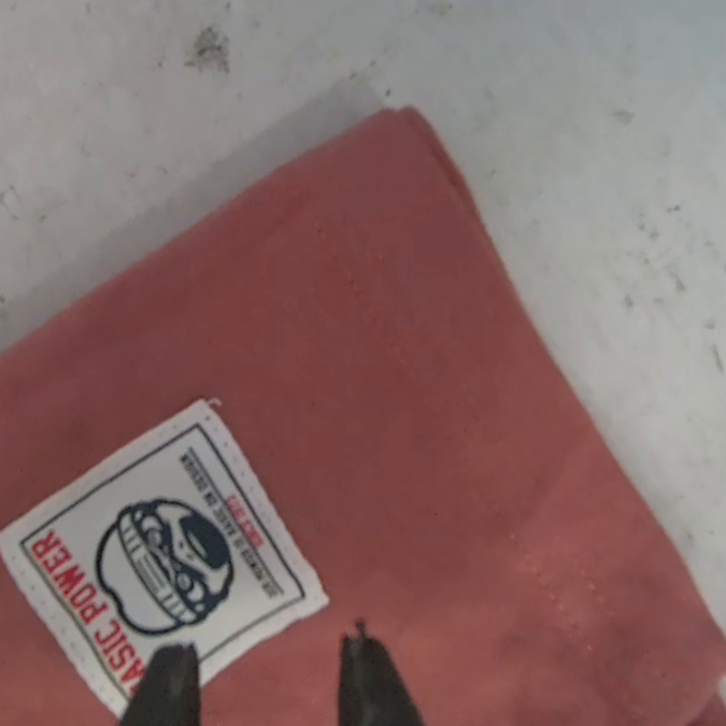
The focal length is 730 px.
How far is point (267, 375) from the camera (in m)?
0.133
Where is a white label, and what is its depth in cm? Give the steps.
Position in the image: (158, 557)
Edge pixels: (52, 634), (269, 500)
Apparent span = √((269 - 52)² + (634 - 500)²) = 255 px
Actual span ≈ 4.4 cm
Depth = focal length × actual span / apparent span = 730 × 4.4 / 255 = 12.6 cm
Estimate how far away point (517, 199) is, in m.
0.139
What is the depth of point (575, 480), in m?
0.131
